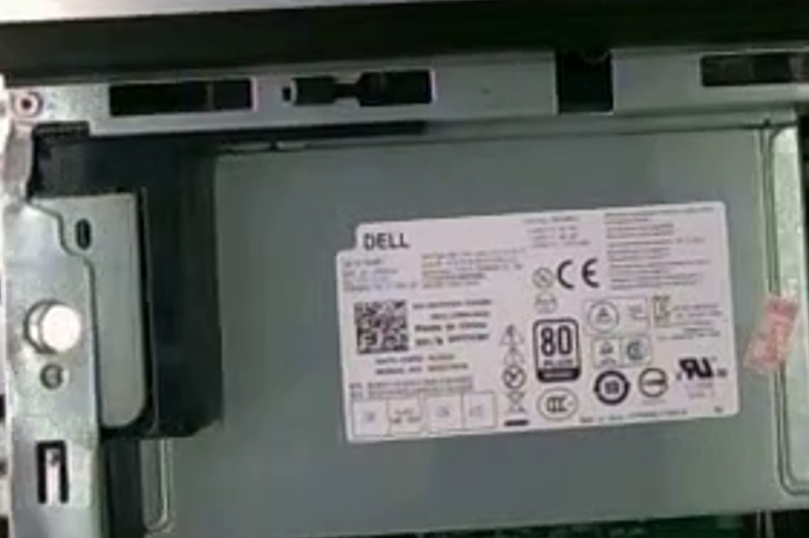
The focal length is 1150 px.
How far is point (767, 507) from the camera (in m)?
0.224
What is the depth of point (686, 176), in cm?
22.5
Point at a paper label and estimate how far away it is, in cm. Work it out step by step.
Location: (548, 317)
Edge pixels: (339, 335), (733, 308)
Size in the image = √((733 − 339)² + (335 − 308)²) = 395 px
Actual size ≈ 7.7 cm
Distance from the camera = focal length × actual size ÷ size in the image = 1150 × 7.7 ÷ 395 = 22.4 cm
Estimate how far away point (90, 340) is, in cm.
20.8
